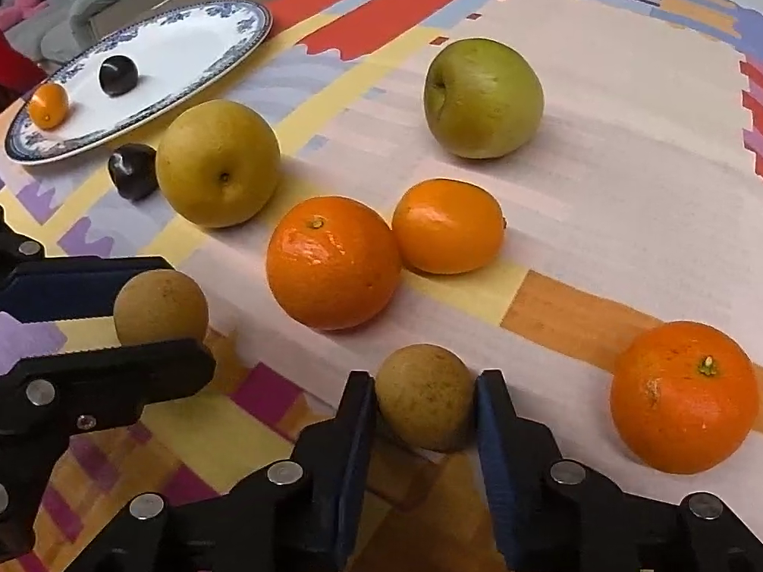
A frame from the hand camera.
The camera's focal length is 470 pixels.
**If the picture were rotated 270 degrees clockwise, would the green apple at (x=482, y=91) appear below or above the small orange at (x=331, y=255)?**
above

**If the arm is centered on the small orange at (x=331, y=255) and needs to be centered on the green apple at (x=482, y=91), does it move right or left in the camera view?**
right

